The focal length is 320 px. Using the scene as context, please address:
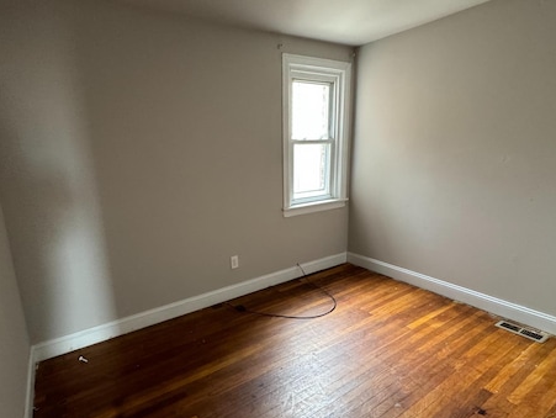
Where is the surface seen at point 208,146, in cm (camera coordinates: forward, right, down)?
(254, -57, -50)

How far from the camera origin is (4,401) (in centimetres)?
117

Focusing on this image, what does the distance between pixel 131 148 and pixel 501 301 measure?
9.93ft

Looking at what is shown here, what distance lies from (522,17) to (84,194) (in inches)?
124

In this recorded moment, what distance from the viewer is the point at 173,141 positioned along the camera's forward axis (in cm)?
235

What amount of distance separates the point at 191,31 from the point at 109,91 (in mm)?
771

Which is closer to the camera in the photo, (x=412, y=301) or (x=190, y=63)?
(x=190, y=63)

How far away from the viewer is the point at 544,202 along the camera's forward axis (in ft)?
7.81

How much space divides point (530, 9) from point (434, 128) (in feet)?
3.02

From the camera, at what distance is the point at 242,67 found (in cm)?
265

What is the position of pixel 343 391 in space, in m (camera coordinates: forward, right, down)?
(1.82, 0.36, 1.03)

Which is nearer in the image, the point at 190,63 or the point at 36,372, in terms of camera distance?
the point at 36,372

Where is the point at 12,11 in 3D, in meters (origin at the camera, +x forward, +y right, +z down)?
(1.72, -1.51, -1.11)

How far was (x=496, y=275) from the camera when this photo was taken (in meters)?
2.66

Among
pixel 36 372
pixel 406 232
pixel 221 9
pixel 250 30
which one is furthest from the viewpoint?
pixel 406 232

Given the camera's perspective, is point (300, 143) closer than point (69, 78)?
No

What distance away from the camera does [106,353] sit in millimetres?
2090

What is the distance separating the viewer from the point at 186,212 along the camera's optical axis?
2503 mm

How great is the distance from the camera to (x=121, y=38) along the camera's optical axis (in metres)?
2.07

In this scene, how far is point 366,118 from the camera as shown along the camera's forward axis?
339cm

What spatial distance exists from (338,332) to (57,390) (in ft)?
6.09

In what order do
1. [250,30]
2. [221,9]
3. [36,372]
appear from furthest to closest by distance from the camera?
[250,30]
[221,9]
[36,372]

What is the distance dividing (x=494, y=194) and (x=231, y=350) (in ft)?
7.51
